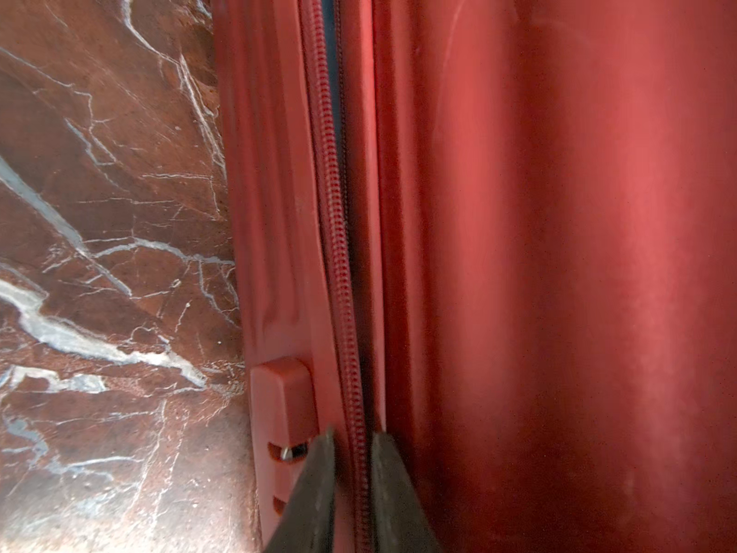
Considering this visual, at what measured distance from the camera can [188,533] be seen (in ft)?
0.532

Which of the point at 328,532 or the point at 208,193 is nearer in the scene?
the point at 328,532

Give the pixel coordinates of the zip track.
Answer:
[332, 192]

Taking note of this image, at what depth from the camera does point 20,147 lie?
13.1 centimetres

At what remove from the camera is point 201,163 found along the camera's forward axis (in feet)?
0.593

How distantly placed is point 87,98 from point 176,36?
6.4 cm

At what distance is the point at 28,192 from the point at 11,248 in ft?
0.081

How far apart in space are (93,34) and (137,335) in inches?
5.78

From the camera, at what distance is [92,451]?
0.139 m

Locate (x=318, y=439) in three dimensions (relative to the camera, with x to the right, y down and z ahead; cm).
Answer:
(-1.5, 4.4, 8.9)

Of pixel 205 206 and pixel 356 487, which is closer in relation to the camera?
pixel 356 487

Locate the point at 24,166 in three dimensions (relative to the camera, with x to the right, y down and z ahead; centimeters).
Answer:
(-15.6, -4.7, 13.2)

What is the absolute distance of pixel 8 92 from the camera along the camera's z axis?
0.427 ft

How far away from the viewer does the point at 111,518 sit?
142 mm

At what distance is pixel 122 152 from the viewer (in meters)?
0.155

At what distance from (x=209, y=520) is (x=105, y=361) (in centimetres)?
10.0

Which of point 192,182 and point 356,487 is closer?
point 356,487

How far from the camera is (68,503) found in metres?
0.133
